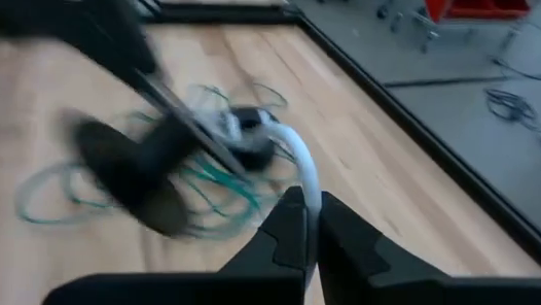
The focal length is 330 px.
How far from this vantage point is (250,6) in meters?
0.696

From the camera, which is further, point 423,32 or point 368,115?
point 423,32

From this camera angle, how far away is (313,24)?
0.677m

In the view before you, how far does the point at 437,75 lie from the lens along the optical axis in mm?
2463

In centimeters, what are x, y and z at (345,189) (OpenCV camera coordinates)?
(8.2, 4.0, 36.5)

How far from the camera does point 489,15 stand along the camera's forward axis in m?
2.809

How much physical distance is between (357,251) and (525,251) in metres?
0.377

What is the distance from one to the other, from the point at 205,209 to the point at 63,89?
0.260m

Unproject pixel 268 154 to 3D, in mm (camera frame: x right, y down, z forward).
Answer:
(-1, 2, 363)

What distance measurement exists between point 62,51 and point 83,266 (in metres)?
0.360

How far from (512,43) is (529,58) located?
0.334 metres

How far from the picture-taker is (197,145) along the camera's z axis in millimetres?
128

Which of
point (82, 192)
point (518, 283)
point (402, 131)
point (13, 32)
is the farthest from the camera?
point (402, 131)

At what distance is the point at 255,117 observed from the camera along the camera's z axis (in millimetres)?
362

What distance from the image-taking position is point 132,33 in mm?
114

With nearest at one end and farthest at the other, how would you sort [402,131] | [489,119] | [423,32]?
1. [402,131]
2. [489,119]
3. [423,32]

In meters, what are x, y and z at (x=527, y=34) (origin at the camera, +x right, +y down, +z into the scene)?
(2.870, -1.317, 3.584)

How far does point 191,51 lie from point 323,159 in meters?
0.299

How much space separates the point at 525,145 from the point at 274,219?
7.878 feet

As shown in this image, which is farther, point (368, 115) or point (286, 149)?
point (368, 115)

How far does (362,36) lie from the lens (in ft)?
9.280

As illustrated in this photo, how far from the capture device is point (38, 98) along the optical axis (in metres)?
0.399

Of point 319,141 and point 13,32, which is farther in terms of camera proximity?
point 319,141
